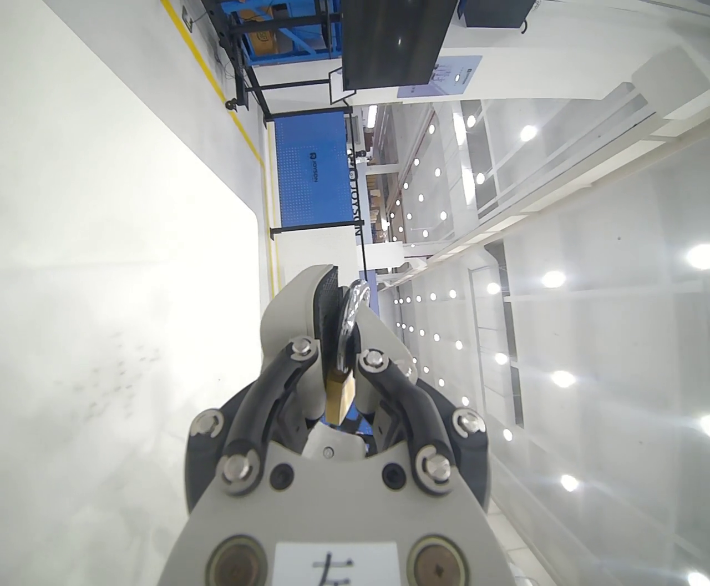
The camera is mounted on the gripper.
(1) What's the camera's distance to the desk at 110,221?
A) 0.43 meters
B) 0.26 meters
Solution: B) 0.26 meters
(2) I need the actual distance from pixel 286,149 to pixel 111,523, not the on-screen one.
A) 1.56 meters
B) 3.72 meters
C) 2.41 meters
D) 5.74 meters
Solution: B) 3.72 meters
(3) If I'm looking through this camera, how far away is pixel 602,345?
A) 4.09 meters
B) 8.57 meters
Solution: A) 4.09 meters
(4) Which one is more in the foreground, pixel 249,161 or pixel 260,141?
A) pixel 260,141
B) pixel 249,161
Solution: B) pixel 249,161
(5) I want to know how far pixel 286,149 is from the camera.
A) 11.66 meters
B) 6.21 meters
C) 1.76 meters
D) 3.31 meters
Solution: D) 3.31 meters
